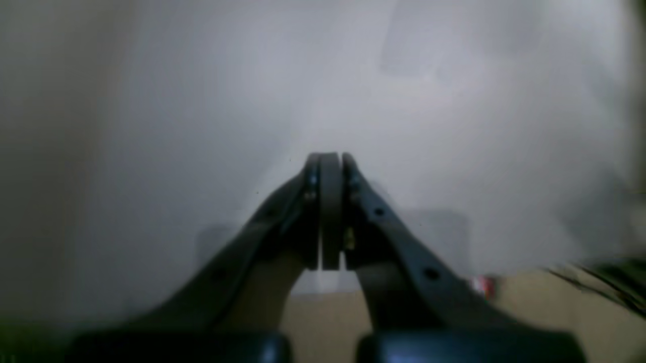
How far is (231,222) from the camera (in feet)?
0.597

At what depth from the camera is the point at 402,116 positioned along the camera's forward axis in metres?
0.165

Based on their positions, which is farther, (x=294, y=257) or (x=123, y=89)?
(x=123, y=89)

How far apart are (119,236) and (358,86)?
0.191 metres

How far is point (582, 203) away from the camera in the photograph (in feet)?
0.540

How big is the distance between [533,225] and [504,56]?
0.338ft

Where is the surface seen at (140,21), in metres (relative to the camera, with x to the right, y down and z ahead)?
(-0.116, -0.100, 0.167)

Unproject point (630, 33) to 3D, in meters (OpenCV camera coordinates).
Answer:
(0.169, -0.084, 0.148)

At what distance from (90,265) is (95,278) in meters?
0.010

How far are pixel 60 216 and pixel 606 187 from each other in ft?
1.173

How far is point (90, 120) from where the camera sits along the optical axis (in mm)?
179

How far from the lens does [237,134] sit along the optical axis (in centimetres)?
17.2

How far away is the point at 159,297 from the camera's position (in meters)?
0.194

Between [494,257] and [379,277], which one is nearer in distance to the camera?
[379,277]

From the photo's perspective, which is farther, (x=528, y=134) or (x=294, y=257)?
(x=528, y=134)

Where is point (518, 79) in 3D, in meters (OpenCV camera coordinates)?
(0.110, -0.060, 0.157)

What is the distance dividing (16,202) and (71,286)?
72 millimetres

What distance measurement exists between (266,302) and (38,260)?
23.2cm

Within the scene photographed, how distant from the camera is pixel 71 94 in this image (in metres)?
0.178

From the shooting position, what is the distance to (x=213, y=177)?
178 mm

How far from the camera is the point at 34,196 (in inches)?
7.49
